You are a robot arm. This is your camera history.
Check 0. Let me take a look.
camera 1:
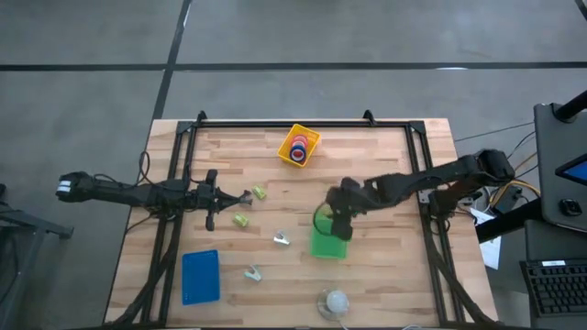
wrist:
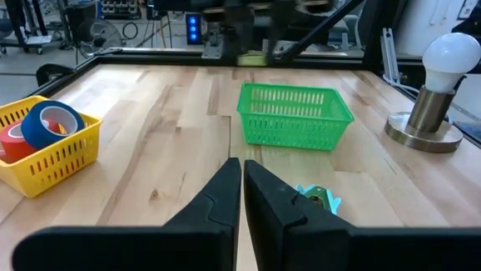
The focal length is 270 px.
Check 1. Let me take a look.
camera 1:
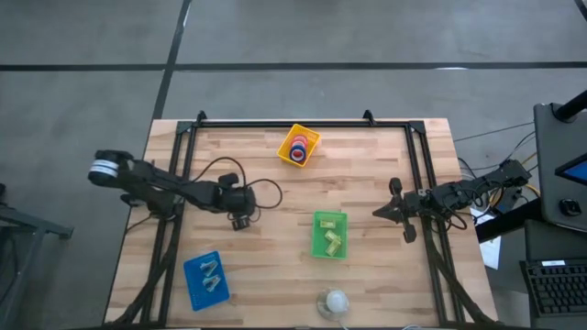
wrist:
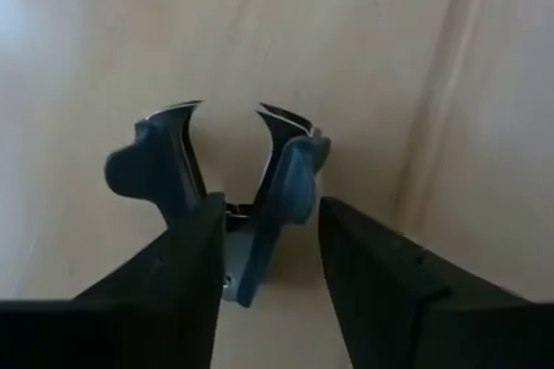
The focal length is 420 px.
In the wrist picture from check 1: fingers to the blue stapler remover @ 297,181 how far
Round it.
1 centimetre
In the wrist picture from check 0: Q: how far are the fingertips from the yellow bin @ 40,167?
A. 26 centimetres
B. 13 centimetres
A
